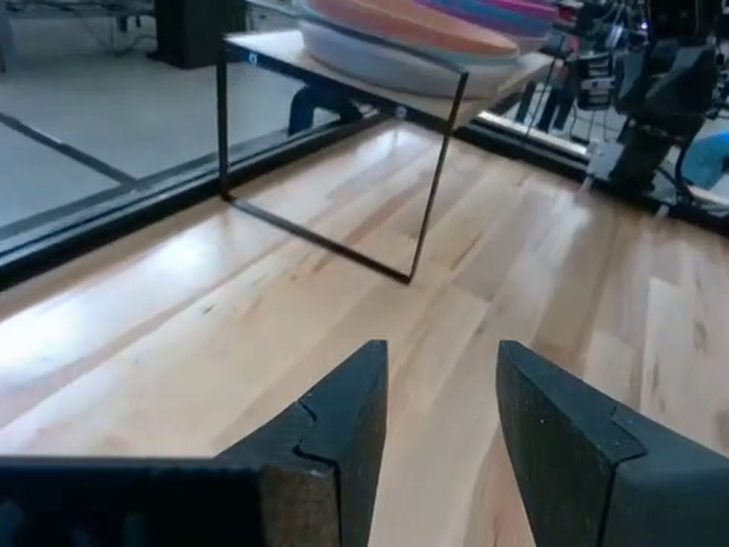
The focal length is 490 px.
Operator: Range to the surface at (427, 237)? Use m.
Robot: 0.491 m
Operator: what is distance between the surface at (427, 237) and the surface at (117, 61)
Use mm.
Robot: 3570 mm
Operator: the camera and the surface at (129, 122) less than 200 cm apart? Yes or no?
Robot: no
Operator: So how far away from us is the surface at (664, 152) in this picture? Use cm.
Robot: 63.3 cm
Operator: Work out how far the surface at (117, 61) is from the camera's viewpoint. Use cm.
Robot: 334.3 cm
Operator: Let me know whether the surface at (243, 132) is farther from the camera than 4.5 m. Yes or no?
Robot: no
